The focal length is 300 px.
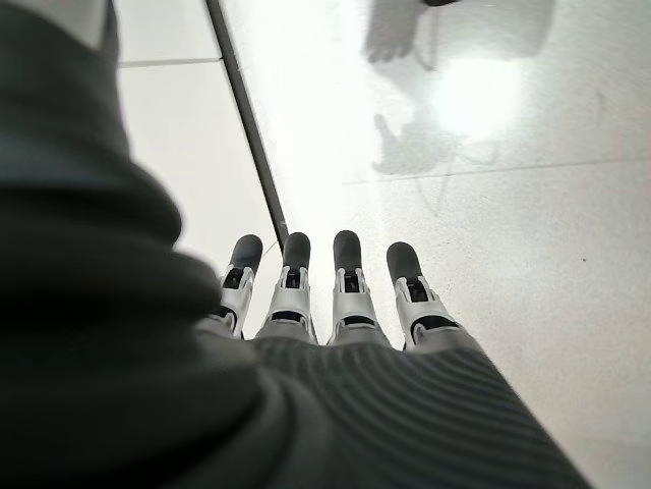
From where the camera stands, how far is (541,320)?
0.53 meters

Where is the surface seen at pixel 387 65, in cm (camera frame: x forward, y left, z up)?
(46.7, -13.7, 27.9)

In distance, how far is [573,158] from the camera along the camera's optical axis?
0.43 meters

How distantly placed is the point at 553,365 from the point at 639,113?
1.404 ft

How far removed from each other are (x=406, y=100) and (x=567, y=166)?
253mm

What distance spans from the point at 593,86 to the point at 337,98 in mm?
348

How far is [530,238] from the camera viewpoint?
0.49m

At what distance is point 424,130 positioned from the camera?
1.595 ft

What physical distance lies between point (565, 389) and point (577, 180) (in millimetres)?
396

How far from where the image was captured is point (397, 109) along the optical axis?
48.8 cm

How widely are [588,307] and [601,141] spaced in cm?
26.8

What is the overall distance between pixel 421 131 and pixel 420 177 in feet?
0.24

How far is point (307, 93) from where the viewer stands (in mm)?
519

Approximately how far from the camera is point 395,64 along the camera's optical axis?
0.46 m

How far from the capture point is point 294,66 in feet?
1.67

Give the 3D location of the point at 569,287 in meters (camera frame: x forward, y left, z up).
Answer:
(0.496, -0.447, -0.068)

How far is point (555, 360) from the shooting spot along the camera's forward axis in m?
0.55

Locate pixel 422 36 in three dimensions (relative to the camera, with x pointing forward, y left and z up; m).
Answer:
(0.437, -0.180, 0.305)
